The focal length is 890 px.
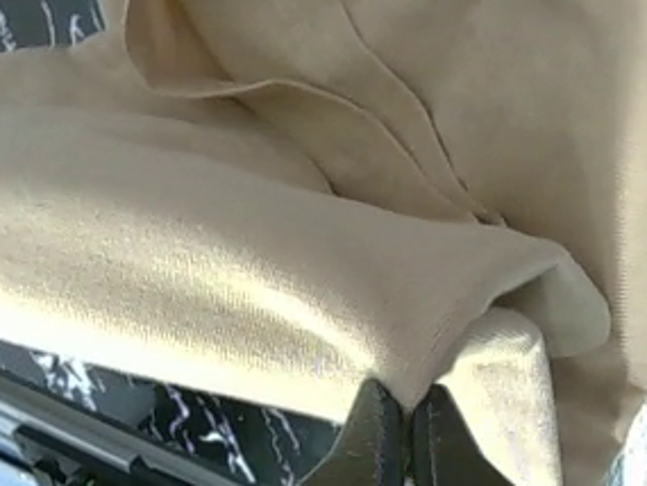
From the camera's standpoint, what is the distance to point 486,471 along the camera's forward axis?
9.9cm

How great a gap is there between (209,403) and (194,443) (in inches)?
2.00

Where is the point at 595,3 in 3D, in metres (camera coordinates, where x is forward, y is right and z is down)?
(0.219, 0.068, -0.060)

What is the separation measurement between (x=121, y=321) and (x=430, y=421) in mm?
78

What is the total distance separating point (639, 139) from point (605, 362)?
7.8 cm

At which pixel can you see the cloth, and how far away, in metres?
(141, 230), 0.172 metres

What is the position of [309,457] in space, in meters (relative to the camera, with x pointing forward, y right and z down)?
(0.461, -0.006, 0.111)

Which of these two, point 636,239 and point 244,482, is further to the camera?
point 244,482

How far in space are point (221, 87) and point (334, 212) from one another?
0.478ft

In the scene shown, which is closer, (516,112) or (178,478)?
(516,112)

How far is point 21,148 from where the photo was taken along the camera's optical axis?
8.05 inches

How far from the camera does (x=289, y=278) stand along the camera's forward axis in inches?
6.02

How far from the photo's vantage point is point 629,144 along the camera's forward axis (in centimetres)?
22.9

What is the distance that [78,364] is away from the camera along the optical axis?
22.61 inches

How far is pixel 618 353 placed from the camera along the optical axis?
268 millimetres

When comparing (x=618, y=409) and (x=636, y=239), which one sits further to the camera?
(x=618, y=409)

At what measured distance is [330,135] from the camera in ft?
0.969

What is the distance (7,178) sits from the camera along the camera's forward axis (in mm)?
195
